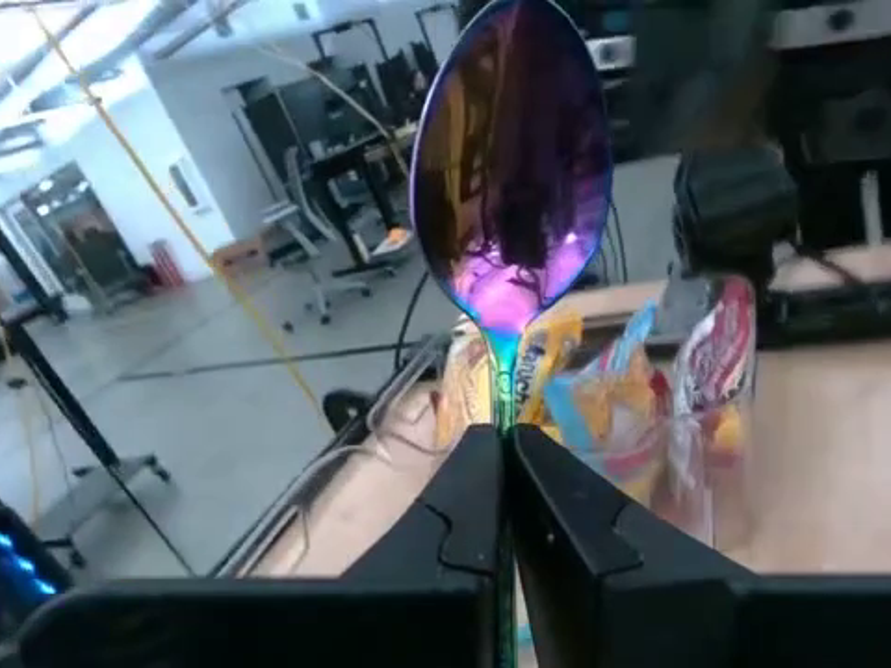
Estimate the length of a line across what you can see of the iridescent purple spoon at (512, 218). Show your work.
True span ~ 3.5 cm
Edge pixels: (413, 218), (606, 218)
Span in the image = 606 - 413 = 193 px
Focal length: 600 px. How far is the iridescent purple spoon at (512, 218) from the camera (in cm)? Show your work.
Depth = focal length * true span / span in the image = 600 * 3.5 / 193 = 10.9 cm
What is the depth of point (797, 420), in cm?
42.2
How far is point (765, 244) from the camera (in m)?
0.489
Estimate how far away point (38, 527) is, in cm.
275.3
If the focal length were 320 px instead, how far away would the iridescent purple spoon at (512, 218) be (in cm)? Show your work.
Depth = focal length * true span / span in the image = 320 * 3.5 / 193 = 5.8 cm
